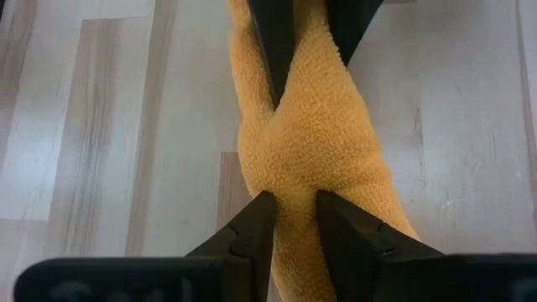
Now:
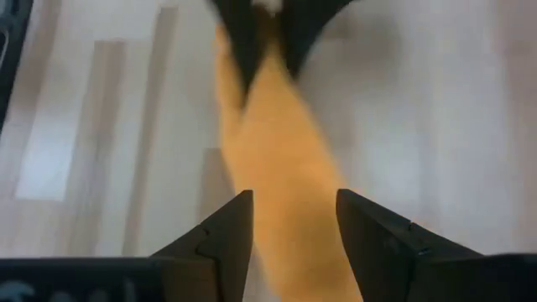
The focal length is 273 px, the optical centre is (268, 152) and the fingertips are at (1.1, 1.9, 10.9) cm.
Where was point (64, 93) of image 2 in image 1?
[44, 82]
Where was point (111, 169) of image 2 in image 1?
[104, 178]
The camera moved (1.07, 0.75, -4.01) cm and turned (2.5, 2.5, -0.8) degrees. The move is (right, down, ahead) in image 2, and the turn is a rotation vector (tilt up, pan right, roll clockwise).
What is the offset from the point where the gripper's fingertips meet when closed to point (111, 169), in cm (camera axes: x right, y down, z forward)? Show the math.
Same point in image 1: (104, 178)
Lens distortion: small
Without the rotation = (104, 178) rotated by (-2.5, -2.5, 0.8) degrees = (86, 189)
Shift in x = 86 - 111 = -25 px
Pixels from centre = 86 - 268 = -182 px
Depth = (focal length · move right - pixels from centre · move ahead) / shift = (273 · 1.07 - (-182) · (-4.01)) / (-25) = (292.11 - 729.82) / (-25) = -437.71 / (-25) = 17.5 cm
Right of the camera = (x - centre x) · depth / focal length = (111 - 268) · 17.5 / 273 = -10.1 cm
Down from the camera = (y - centre y) · depth / focal length = (169 - 152) · 17.5 / 273 = 1.1 cm
From the fingertips = (right, down, depth) - fingertips = (-10.1, 1.1, 17.5) - (1.1, 1.9, 10.9) = (-11.2, -0.8, 6.6) cm
Would closing now pinch that exact spot? no
